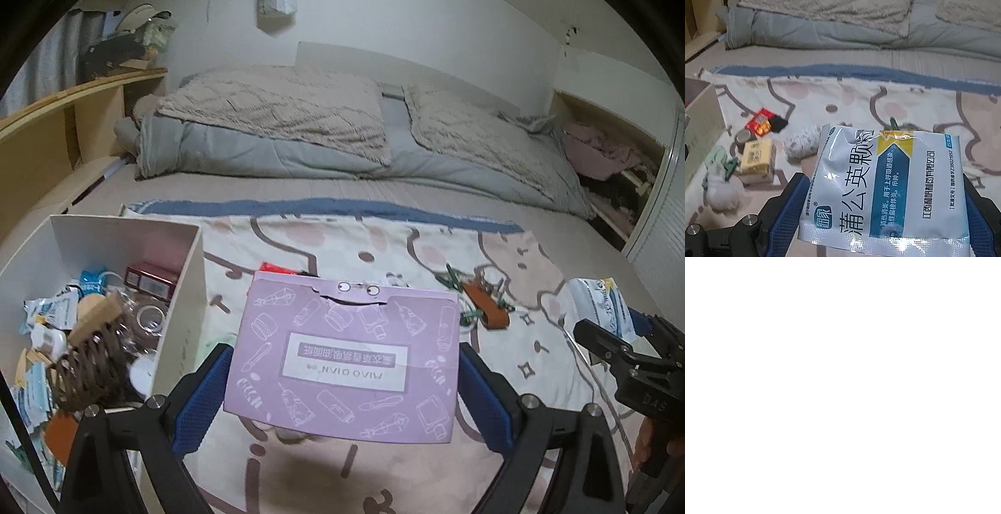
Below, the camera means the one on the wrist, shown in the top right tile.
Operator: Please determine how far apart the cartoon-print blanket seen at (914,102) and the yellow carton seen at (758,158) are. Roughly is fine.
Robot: ~12in
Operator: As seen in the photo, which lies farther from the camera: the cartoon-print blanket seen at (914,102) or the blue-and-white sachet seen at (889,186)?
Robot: It would be the cartoon-print blanket.
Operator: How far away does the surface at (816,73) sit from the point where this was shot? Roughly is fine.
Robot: Approximately 20in.
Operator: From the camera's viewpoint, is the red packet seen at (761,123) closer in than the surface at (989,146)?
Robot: no
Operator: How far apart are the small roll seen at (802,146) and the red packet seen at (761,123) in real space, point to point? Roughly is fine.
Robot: The distance is about 6in.
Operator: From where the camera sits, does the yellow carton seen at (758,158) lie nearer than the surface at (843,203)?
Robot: no
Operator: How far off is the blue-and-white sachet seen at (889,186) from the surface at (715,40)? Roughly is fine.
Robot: Close to 44in.
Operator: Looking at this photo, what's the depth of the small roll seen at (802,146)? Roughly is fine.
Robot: 13in or so.
